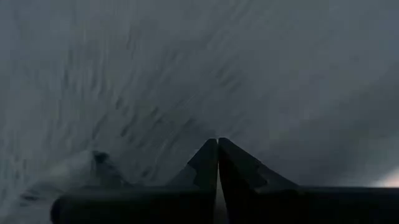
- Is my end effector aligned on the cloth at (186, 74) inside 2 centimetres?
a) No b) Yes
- a) No
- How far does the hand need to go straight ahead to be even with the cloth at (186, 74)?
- 0.016 metres
